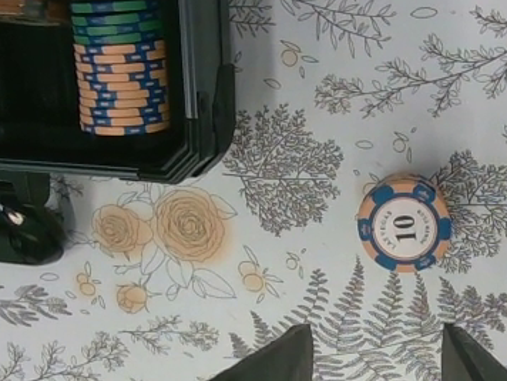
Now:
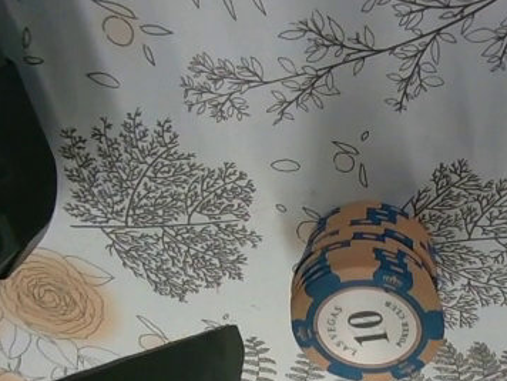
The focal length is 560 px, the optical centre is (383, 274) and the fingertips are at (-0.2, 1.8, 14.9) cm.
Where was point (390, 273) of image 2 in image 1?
[423, 189]
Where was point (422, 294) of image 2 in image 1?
[440, 208]
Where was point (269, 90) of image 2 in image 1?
[364, 98]
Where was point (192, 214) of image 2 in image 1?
[301, 172]
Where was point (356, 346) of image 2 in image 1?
[396, 241]
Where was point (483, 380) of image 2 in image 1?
[471, 320]
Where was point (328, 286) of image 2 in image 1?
[385, 195]
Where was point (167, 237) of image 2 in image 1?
[280, 187]
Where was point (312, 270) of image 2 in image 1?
[376, 189]
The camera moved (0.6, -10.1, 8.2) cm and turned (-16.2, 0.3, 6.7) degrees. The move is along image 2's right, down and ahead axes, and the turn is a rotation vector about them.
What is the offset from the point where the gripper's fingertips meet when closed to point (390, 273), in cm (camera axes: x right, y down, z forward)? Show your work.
Same point in image 1: (423, 189)
Lens distortion: small
Corrected for the turn = (423, 189) rotated by (16.2, -0.3, -6.7) degrees = (403, 11)
Shift in y = 11 − 273 = -262 px
Pixels from centre = 11 − 274 = -263 px
Depth = (focal length × move down − pixels from centre × move ahead) / shift = (560 × (-10.1) − (-263) × 8.2) / (-262) = (-5656 − (-2156.6)) / (-262) = -3499.4 / (-262) = 13.4 cm
Right of the camera = (x − centre x) × depth / focal length = (390 − 383) × 13.4 / 560 = 0.2 cm
Down from the camera = (y − centre y) × depth / focal length = (273 − 274) × 13.4 / 560 = 0.0 cm
Offset = (right, down, depth) − fingertips = (0.2, 0.0, 13.4) − (-0.2, 1.8, 14.9) = (0.4, -1.8, -1.5) cm
Between the fingers? no
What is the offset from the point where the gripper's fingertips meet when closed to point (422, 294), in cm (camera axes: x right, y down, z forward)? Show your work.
Same point in image 1: (440, 208)
Lens distortion: small
Corrected for the turn = (440, 208) rotated by (16.2, -0.3, -6.7) degrees = (423, 31)
Shift in y = 31 − 294 = -263 px
Pixels from centre = 31 − 274 = -243 px
Depth = (focal length × move down − pixels from centre × move ahead) / shift = (560 × (-10.1) − (-243) × 8.2) / (-263) = (-5656 − (-1992.6)) / (-263) = -3663.4 / (-263) = 13.9 cm
Right of the camera = (x − centre x) × depth / focal length = (422 − 383) × 13.9 / 560 = 1.0 cm
Down from the camera = (y − centre y) × depth / focal length = (294 − 274) × 13.9 / 560 = 0.5 cm
Offset = (right, down, depth) − fingertips = (1.0, 0.5, 13.9) − (-0.2, 1.8, 14.9) = (1.2, -1.3, -1.0) cm
Between the fingers? maybe
